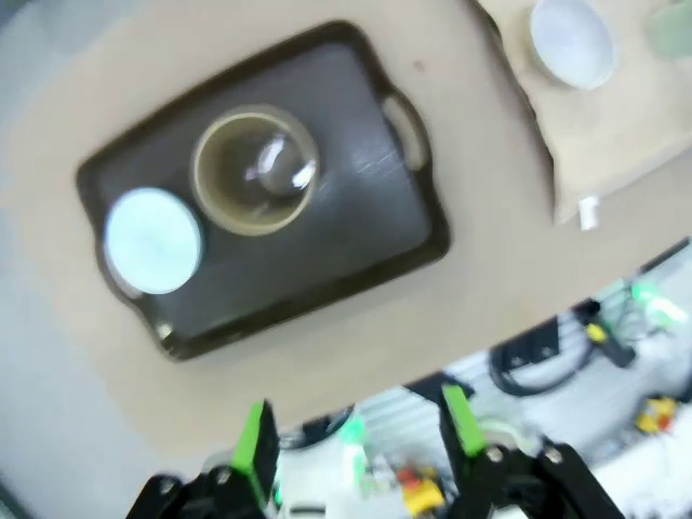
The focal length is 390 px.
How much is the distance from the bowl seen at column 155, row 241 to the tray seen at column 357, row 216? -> About 0.237 metres apart.
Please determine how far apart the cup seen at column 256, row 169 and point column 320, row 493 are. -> About 0.499 metres apart.
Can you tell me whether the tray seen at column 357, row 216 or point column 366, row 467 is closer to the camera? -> The tray seen at column 357, row 216 sits closer.
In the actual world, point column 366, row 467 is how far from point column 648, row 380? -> I get 0.669 metres.
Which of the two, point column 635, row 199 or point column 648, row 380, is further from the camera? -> The more distant is point column 648, row 380.
